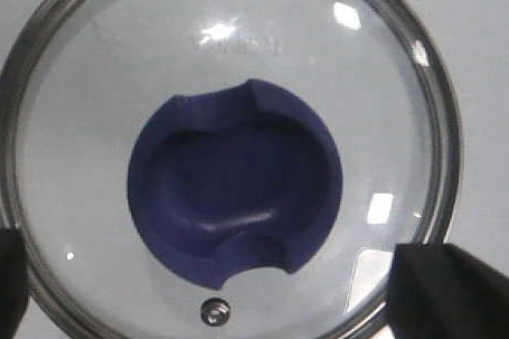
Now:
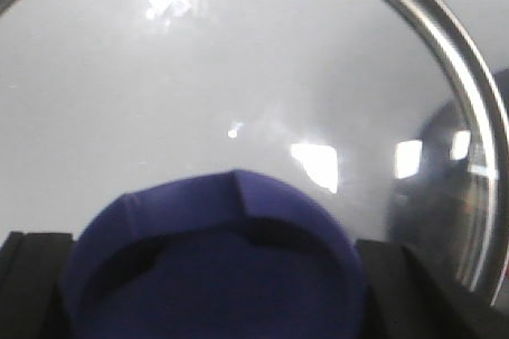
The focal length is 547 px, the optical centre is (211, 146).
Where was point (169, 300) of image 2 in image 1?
moved
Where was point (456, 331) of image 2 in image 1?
on the gripper
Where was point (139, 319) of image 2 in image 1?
moved
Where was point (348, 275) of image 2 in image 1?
on the gripper
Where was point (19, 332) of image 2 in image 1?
on the gripper
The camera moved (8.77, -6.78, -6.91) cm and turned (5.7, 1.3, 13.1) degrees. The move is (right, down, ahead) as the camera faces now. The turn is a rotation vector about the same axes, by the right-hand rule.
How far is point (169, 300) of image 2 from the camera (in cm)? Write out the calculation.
In image 1: it moved, so can't triangulate
Estimated depth ~ 9.2 cm
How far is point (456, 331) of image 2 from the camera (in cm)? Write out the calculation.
In image 1: it moves with the camera, so can't triangulate
Estimated depth ~ 8.1 cm
